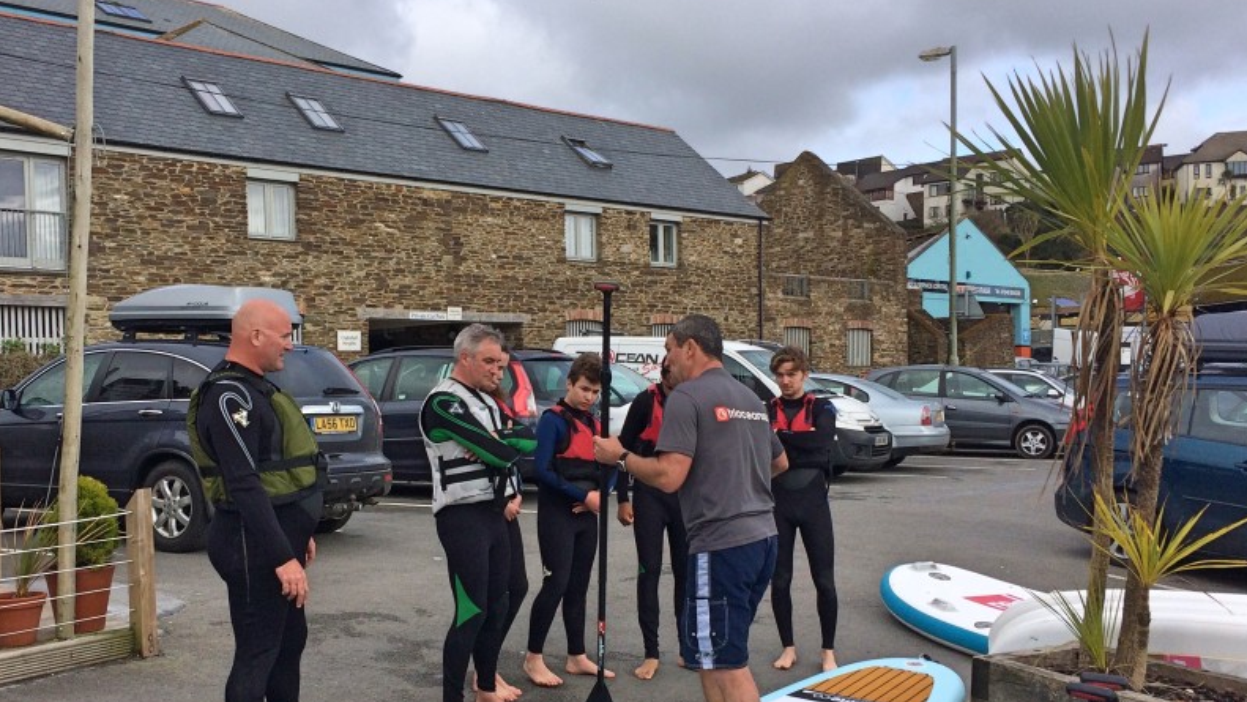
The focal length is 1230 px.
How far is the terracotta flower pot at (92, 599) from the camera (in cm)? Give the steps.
Edge pixels: (95, 565), (93, 633)
True size ≈ 38.2 cm
Size in the image = √((95 − 93)² + (633 − 565)²) = 68 px
Depth = focal length × true size / size in the image = 1230 × 38.2 / 68 = 691.0 cm
